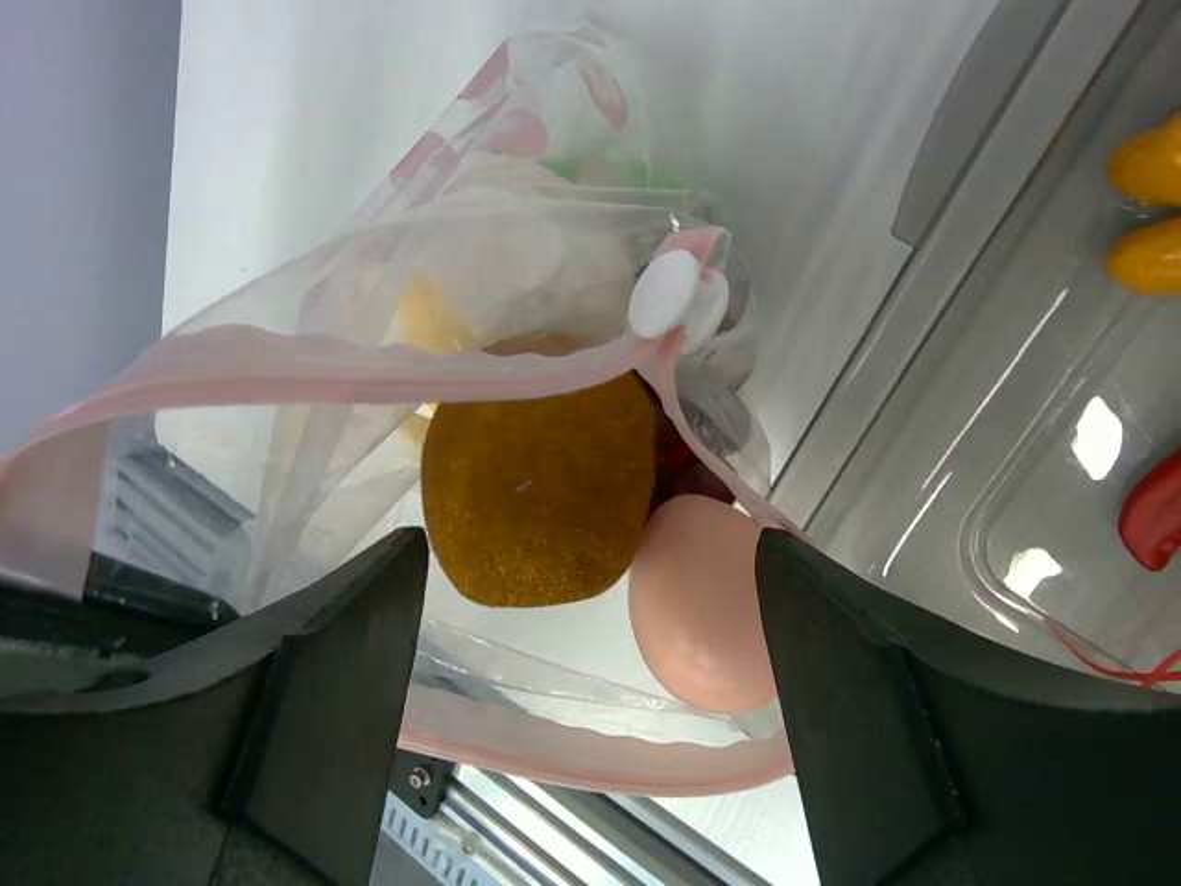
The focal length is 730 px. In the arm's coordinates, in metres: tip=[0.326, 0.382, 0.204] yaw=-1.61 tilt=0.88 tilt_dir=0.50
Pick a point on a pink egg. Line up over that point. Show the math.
Pink egg: pixel (694, 598)
Spot straight below the gripper: (686, 502)
Gap right in the picture ≈ 0.007 m
Gap up in the picture ≈ -0.021 m
Picture right, in the arm's axes = (cos(yaw), sin(yaw)) = (cos(-1.61), sin(-1.61)) = (-0.039, -0.999)
Picture up, in the arm's axes = (-sin(yaw), cos(yaw)) = (0.999, -0.039)
Move = gap right × picture right + gap up × picture up = 0.007 × (-0.039, -0.999) + (-0.021) × (0.999, -0.039) = (-0.021, -0.006) m
Goal = tip + move = (0.326, 0.382) + (-0.021, -0.006) = (0.305, 0.376) m
Distance to move = √((-0.021)² + (-0.006)²) = 0.022 m
Lined up already (within 0.02 m)? 0.022 ≥ 0.02, so no
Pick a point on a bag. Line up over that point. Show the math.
Bag: pixel (255, 368)
Spot straight below the gripper: (686, 502)
Gap right in the picture ≈ -0.018 m
Gap up in the picture ≈ 0.038 m
Picture right, in the arm's axes = (cos(yaw), sin(yaw)) = (cos(-1.61), sin(-1.61)) = (-0.039, -0.999)
Picture up, in the arm's axes = (-sin(yaw), cos(yaw)) = (0.999, -0.039)
Move = gap right × picture right + gap up × picture up = -0.018 × (-0.039, -0.999) + 0.038 × (0.999, -0.039) = (0.039, 0.016) m
Goal = tip + move = (0.326, 0.382) + (0.039, 0.016) = (0.365, 0.398) m
Distance to move = √(0.039² + 0.016²) = 0.042 m
Lined up already (within 0.02 m)? 0.042 ≥ 0.02, so no
